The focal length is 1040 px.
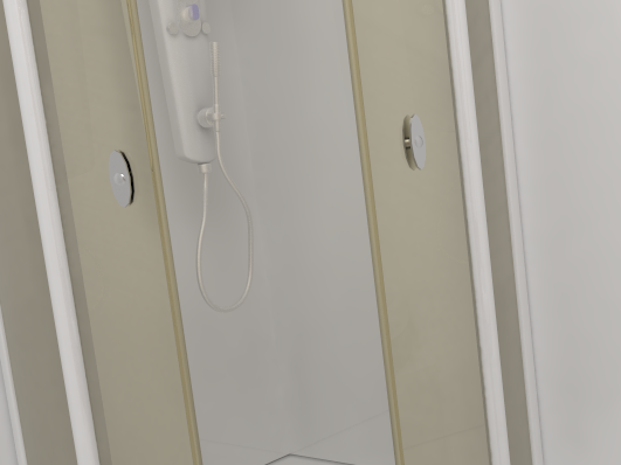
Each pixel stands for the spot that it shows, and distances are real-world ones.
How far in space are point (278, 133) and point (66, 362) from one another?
101 cm

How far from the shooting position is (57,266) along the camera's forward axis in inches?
81.7

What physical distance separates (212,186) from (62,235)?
31.4 inches

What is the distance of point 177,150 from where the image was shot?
2546 millimetres

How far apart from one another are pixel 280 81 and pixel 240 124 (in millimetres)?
182

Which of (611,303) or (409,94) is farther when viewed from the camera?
(611,303)

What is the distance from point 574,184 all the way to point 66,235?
1.09m

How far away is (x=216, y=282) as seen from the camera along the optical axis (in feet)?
9.30

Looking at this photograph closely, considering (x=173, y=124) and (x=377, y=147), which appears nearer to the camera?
(x=377, y=147)

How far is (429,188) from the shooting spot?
2093mm

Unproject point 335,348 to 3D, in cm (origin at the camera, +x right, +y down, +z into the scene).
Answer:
(7, 32, 283)

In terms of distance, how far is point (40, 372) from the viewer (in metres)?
2.21

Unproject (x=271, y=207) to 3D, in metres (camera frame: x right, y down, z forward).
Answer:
(-0.11, -0.07, 2.91)

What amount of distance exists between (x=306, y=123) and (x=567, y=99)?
2.51 ft

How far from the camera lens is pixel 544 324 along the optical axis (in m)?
2.38

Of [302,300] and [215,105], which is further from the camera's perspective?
[302,300]

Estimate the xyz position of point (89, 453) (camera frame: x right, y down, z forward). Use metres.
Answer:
(-0.45, 0.45, 2.11)

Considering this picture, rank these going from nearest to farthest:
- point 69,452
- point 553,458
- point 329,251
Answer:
point 69,452
point 553,458
point 329,251

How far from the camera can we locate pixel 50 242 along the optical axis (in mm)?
2070

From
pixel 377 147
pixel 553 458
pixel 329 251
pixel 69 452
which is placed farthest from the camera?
pixel 329 251

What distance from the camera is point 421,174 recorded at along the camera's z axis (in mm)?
2077

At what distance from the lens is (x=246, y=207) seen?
2580 millimetres

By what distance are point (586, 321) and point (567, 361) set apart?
11cm
